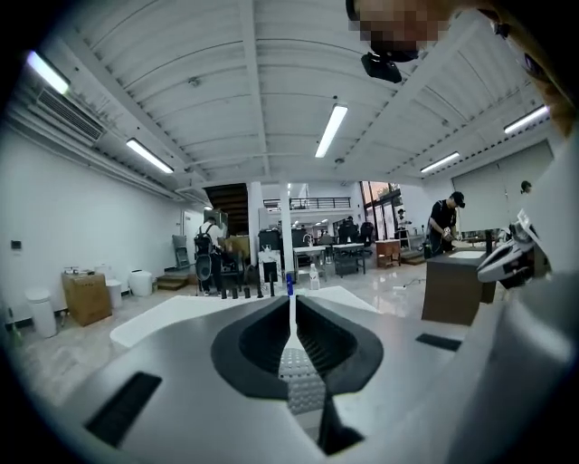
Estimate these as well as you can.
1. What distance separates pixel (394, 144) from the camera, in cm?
Somewhere near 215.6 cm.
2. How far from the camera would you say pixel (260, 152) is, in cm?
246.1 cm or so.
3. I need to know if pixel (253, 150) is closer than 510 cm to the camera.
yes
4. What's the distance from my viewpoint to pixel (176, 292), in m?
That's 2.261 m.
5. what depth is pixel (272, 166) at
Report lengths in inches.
It's 122.8 in away.
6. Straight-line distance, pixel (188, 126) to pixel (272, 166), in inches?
Best guess: 77.5 in.
